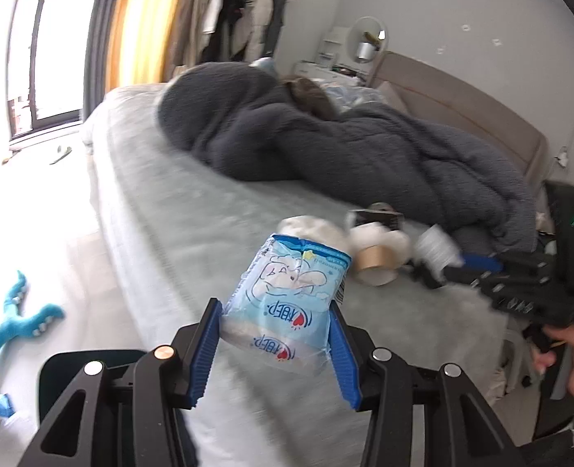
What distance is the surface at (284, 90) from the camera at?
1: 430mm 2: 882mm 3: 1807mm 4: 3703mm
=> 1
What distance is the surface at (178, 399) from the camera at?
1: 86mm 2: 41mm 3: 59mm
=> 3
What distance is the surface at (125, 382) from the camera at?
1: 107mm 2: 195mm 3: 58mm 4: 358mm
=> 3
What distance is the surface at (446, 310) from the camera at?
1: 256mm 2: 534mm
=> 1
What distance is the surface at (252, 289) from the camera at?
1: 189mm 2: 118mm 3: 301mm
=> 2
